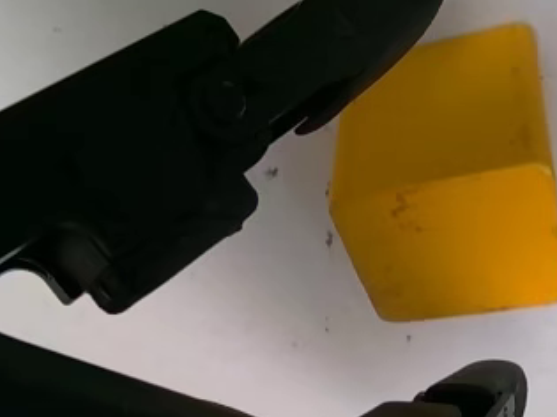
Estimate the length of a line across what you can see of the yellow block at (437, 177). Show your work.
True size ≈ 4.6 cm
Edge pixels: (330, 193), (552, 160)
Size in the image = sqrt((552 - 330)^2 + (193 - 160)^2) = 224 px
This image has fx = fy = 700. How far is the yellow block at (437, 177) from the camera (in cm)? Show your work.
Distance from the camera = focal length * true size / size in the image = 700 * 4.6 / 224 = 14.4 cm
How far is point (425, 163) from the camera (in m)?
0.143
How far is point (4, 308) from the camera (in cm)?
28.1
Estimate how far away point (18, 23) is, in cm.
17.4
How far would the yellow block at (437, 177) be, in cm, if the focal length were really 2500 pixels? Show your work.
Distance from the camera = focal length * true size / size in the image = 2500 * 4.6 / 224 = 51.3 cm
